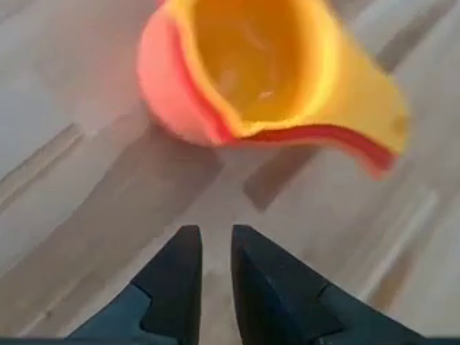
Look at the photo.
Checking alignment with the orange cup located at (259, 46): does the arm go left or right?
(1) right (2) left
1

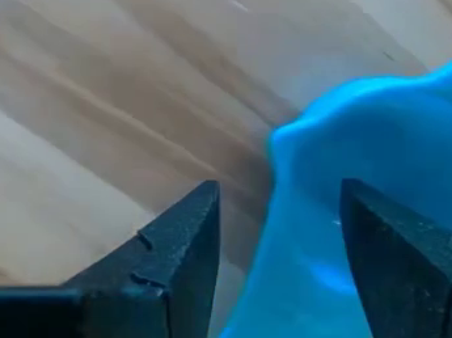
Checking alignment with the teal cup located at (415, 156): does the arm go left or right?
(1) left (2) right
2

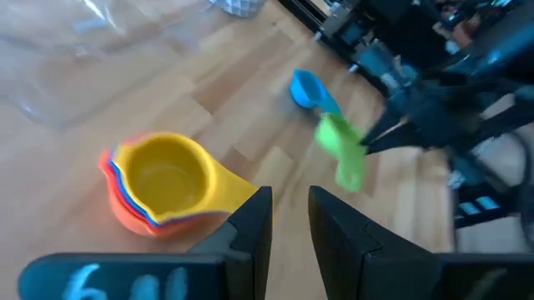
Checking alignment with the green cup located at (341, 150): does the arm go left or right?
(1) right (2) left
1

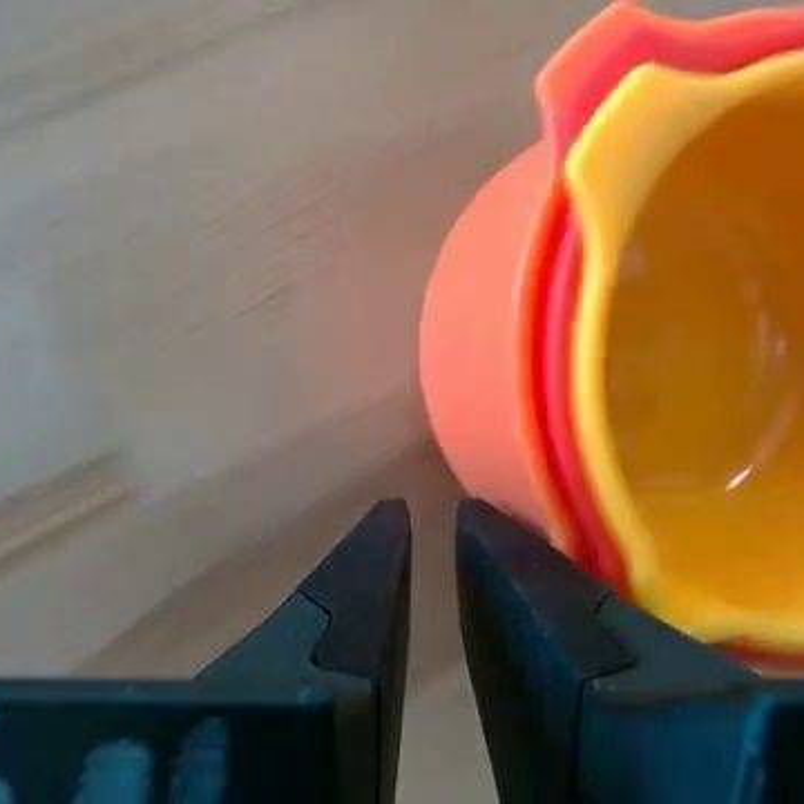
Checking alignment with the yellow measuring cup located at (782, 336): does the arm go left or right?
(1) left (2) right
2

